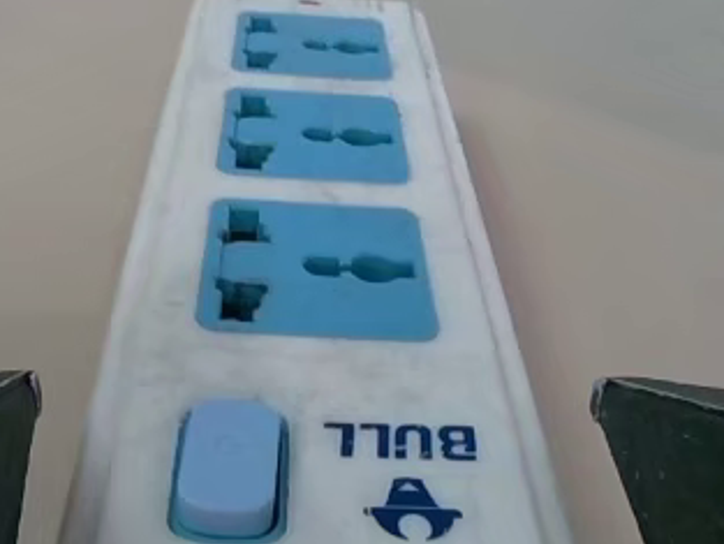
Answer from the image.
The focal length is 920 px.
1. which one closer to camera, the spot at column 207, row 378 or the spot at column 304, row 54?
the spot at column 207, row 378
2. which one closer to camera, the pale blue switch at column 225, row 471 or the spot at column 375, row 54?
the pale blue switch at column 225, row 471
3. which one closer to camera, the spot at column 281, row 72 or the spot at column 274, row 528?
the spot at column 274, row 528
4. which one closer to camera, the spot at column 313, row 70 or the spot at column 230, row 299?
the spot at column 230, row 299
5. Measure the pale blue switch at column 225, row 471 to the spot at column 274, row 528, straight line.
approx. 0.8 centimeters
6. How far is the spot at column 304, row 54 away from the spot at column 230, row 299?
approx. 8.2 centimeters
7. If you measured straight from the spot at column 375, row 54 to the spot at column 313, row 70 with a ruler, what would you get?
approx. 1.9 centimeters
